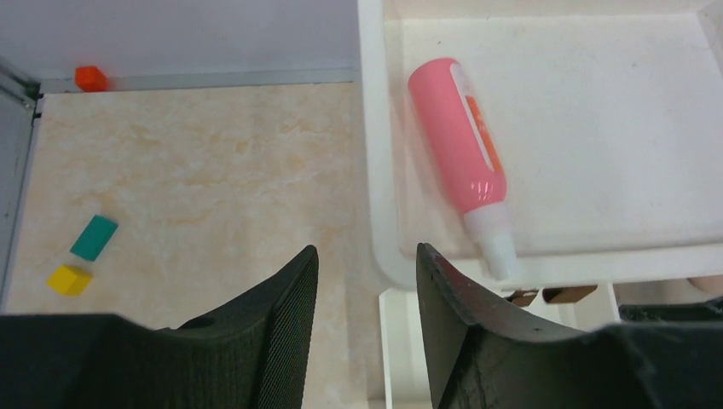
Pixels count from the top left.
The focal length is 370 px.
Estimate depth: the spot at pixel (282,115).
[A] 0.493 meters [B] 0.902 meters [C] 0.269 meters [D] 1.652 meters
[A] 0.493 meters
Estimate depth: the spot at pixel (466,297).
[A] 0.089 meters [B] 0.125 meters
[A] 0.089 meters
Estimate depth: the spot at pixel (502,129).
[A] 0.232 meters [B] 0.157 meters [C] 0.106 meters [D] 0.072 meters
[A] 0.232 meters
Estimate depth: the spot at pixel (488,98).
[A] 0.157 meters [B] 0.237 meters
[B] 0.237 meters
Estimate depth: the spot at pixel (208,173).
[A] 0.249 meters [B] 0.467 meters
[B] 0.467 meters
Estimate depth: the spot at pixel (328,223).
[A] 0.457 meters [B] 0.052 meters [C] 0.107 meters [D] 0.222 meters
[A] 0.457 meters
